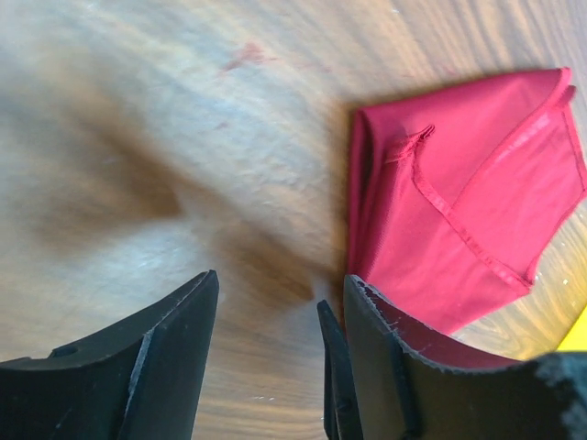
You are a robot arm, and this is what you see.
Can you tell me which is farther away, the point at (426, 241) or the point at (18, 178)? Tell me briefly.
The point at (426, 241), by depth.
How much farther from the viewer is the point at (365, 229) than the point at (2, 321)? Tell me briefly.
Roughly 7.6 cm farther from the camera.
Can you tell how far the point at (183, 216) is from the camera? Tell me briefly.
Approximately 17.3 cm.
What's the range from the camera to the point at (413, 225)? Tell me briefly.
Maybe 26.1 cm.
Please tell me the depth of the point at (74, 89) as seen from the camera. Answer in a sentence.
The camera is 13.3 cm from the point at (74, 89).
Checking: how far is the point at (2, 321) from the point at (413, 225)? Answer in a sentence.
That's roughly 24.0 cm.
